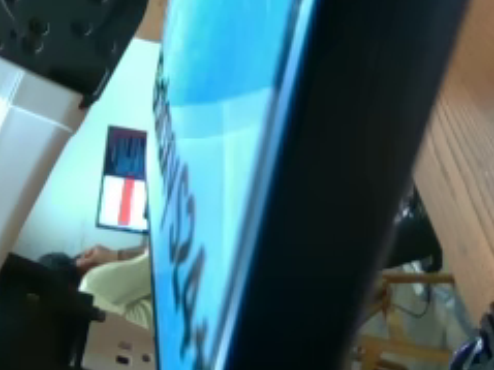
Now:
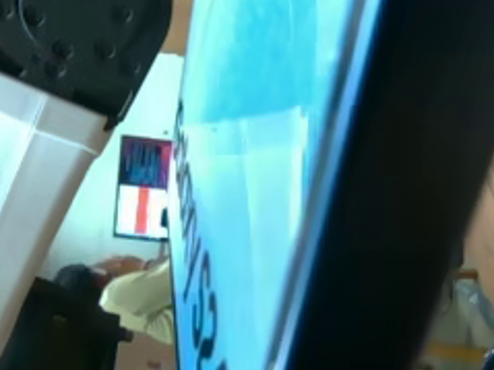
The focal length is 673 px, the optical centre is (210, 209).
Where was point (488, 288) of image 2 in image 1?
[462, 288]
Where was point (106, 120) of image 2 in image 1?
[81, 98]
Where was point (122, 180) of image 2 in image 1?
[107, 171]
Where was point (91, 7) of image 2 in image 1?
out of view
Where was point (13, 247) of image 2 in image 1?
out of view
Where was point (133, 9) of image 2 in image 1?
out of view
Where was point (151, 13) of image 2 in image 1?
out of view
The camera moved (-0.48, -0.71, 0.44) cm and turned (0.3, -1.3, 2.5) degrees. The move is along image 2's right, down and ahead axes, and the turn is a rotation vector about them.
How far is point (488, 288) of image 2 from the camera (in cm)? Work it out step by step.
Match in image 1: (462, 288)
Lens distortion: small
With the camera's turn undone = (462, 288) rotated by (-0.3, 1.3, -2.5) degrees = (483, 281)
Disparity in y = 281 - 288 = -7 px, too small to triangulate
Depth by eye ≈ 64.8 cm
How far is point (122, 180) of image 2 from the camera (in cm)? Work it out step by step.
Match in image 1: (107, 171)
Lens distortion: small
With the camera's turn undone = (107, 171) rotated by (-0.3, 1.3, -2.5) degrees = (121, 179)
Disparity in x = 121 - 122 = -1 px, too small to triangulate
Depth by eye ≈ 332.1 cm
